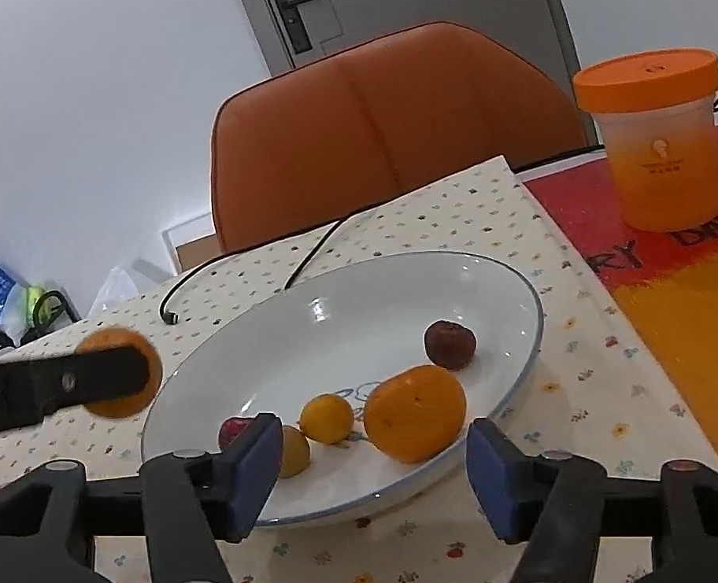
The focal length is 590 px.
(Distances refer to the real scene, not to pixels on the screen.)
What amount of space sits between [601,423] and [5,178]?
214.0 cm

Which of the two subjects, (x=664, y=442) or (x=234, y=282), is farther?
(x=234, y=282)

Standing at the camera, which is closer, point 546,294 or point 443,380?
point 443,380

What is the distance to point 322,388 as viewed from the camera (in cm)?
33.3

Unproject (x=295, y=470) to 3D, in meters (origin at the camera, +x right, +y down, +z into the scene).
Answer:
(-0.030, 0.085, 0.269)

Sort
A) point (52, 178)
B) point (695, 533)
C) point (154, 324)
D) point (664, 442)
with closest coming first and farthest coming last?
point (695, 533)
point (664, 442)
point (154, 324)
point (52, 178)

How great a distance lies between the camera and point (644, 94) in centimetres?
31.0

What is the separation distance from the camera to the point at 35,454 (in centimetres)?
39.3

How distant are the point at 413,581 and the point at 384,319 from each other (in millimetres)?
179

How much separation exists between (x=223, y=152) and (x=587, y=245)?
1.484 ft

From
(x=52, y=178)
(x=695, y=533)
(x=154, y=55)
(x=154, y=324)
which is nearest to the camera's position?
(x=695, y=533)

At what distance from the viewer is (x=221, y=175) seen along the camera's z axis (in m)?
0.669

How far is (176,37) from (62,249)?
2.807 feet

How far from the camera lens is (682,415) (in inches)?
8.44

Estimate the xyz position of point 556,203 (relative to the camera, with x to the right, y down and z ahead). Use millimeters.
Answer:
(163, -73, 465)

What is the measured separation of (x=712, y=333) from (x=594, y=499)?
0.748 feet

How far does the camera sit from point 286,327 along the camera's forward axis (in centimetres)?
36.8

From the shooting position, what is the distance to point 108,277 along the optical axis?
1958 mm

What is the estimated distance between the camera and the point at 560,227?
0.423 meters

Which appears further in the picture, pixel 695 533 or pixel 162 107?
pixel 162 107

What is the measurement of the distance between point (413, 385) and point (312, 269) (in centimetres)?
28.2

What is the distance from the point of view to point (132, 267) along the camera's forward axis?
189.1cm

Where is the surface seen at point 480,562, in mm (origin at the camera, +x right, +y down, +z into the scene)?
(45, 101, 199)
